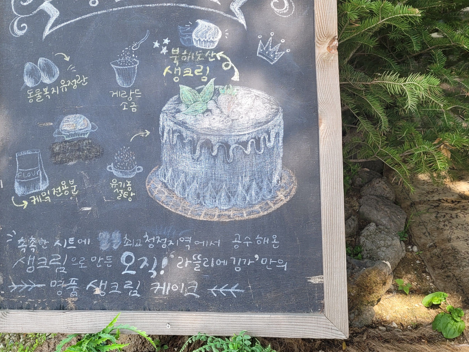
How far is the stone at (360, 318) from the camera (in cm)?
202.8
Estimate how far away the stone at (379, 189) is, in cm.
277.3
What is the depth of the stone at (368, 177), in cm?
288.5
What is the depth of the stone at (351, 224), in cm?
246.5
